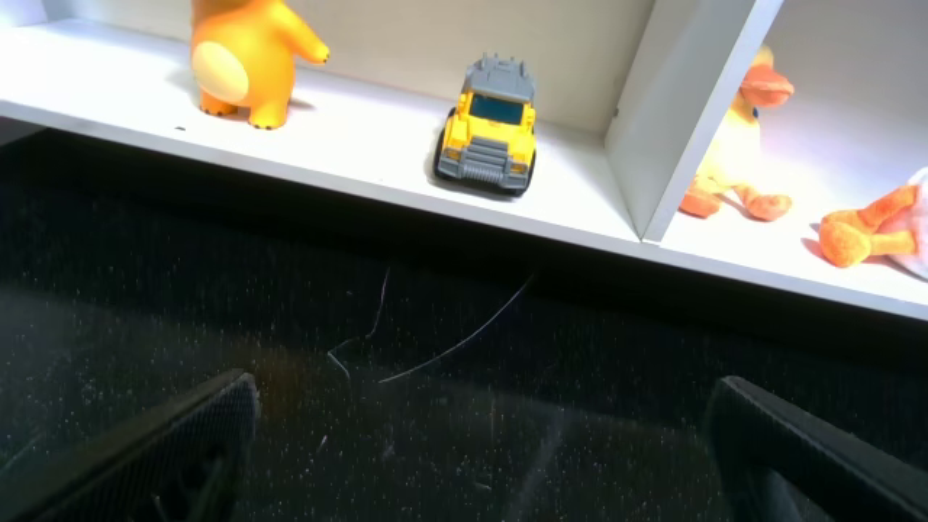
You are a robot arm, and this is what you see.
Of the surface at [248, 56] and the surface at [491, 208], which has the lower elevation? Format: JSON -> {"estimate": "surface at [491, 208]"}
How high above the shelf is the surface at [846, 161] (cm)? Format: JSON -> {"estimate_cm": 3.0}
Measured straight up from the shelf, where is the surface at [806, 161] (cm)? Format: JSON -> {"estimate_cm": 2.4}
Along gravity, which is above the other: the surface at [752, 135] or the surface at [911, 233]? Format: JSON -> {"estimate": "surface at [752, 135]"}
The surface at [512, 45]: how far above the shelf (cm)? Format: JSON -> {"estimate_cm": 5.7}
